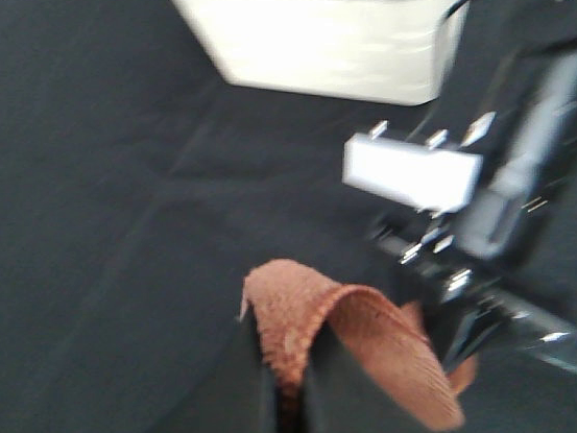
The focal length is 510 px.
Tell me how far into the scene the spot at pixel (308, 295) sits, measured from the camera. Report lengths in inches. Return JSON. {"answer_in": 4.3}
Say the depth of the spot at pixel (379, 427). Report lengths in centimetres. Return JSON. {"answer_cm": 6.9}
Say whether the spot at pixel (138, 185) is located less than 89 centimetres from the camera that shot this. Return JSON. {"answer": true}
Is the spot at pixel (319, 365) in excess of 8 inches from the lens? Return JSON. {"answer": false}
